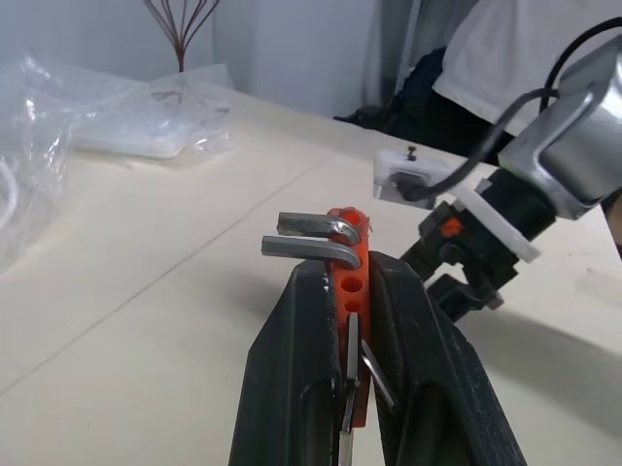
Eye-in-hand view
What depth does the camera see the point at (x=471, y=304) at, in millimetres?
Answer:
Estimated at 224 millimetres.
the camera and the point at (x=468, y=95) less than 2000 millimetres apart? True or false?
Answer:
true
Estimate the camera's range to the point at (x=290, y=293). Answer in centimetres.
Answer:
7.4 centimetres.
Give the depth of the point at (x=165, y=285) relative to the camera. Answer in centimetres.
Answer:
The camera is 30.6 centimetres from the point at (x=165, y=285).
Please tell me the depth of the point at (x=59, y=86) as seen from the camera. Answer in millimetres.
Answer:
473 millimetres from the camera.
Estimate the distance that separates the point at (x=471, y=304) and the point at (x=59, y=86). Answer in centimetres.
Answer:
52.9 centimetres
